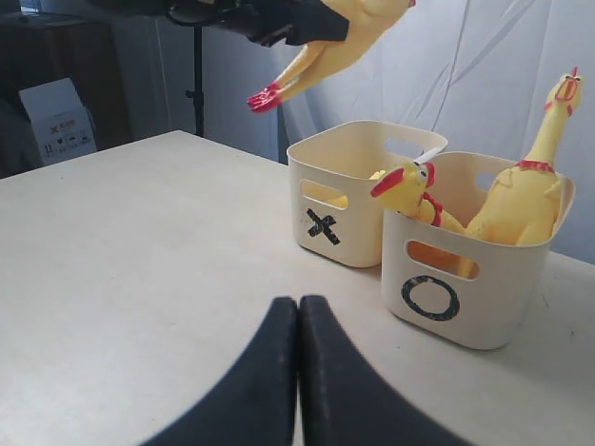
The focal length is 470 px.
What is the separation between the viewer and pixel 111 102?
1.873m

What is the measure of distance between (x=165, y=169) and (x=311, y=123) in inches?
17.77

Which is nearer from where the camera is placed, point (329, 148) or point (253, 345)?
point (253, 345)

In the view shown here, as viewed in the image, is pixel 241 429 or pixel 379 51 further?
pixel 379 51

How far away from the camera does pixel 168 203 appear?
33.14 inches

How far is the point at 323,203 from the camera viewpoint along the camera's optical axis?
2.095ft

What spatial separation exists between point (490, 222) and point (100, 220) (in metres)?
0.602

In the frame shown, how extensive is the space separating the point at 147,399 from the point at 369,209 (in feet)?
1.103

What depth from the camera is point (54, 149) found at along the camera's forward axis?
67.15 inches

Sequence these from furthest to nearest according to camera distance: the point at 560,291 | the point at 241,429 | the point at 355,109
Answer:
the point at 355,109 → the point at 560,291 → the point at 241,429

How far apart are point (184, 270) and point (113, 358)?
0.556 feet

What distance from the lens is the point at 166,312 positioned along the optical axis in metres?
0.582

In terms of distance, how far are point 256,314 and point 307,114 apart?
31.35 inches

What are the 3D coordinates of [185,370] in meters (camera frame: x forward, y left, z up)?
(0.503, 0.118, -0.155)

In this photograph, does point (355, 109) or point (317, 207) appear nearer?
point (317, 207)

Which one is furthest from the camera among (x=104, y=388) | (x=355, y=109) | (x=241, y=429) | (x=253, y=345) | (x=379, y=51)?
(x=355, y=109)

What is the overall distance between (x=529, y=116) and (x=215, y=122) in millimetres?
1052

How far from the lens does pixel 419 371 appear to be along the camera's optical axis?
50.7 centimetres

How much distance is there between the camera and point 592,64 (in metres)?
0.709

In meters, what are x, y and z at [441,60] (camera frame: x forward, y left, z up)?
(0.865, -0.267, 0.303)

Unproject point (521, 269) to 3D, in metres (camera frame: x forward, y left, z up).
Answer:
(0.470, -0.222, -0.046)

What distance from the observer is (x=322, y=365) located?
84 millimetres

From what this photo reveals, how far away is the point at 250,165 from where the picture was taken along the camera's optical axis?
1003 millimetres
